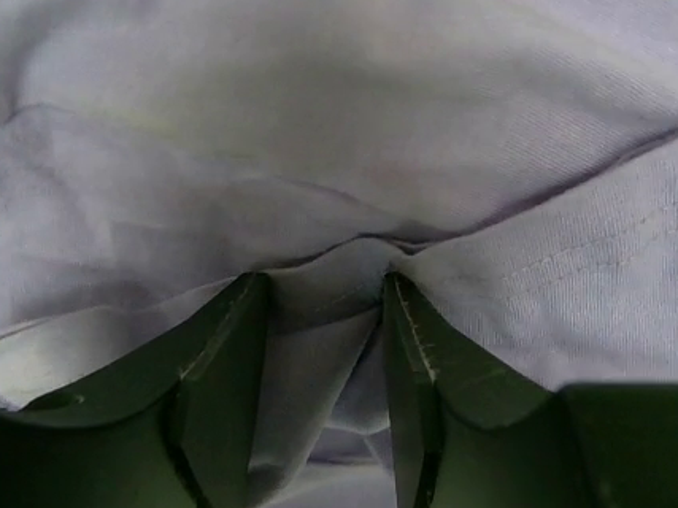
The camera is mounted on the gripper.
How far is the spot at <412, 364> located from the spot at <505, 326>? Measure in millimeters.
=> 56 mm.
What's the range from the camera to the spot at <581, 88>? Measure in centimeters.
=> 11.8 cm.
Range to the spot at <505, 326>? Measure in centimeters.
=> 13.9 cm.
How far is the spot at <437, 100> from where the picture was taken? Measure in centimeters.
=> 12.3 cm.
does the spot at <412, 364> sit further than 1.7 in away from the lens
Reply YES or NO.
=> YES.
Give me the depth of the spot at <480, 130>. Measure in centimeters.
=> 12.6 cm.
